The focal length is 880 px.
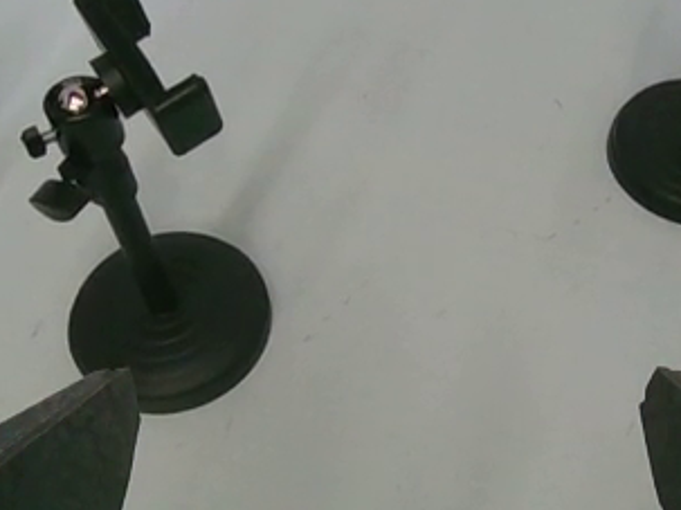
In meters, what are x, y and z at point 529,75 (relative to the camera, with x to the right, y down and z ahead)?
(0.128, -0.122, 0.594)

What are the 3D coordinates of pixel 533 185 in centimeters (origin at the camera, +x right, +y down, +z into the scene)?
(12.0, -4.3, 54.1)

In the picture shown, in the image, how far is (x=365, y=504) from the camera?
1.428 ft

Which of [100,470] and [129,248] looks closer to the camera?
[100,470]

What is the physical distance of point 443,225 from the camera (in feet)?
1.735

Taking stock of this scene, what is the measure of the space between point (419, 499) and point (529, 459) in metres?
0.060

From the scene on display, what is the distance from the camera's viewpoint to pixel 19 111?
0.608 m

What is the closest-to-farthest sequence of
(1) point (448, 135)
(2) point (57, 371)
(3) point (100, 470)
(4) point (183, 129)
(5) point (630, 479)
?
(3) point (100, 470), (4) point (183, 129), (5) point (630, 479), (2) point (57, 371), (1) point (448, 135)

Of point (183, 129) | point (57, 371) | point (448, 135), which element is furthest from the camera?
point (448, 135)

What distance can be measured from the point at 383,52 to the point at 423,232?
0.157 m

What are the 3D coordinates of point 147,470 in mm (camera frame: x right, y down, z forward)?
(-99, 111, 455)

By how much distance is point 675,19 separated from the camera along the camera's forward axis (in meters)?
0.616

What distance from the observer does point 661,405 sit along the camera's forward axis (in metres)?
0.136

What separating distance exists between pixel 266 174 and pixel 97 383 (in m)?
0.430

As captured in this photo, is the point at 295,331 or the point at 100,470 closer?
the point at 100,470

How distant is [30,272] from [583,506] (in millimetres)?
341

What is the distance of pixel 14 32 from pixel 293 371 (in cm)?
35.2

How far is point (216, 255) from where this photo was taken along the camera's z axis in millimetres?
514

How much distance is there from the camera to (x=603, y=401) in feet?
1.497

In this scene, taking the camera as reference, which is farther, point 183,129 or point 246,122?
point 246,122

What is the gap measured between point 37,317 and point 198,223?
0.108 metres

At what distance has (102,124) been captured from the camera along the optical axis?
0.364 metres

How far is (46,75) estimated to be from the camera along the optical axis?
0.625 m
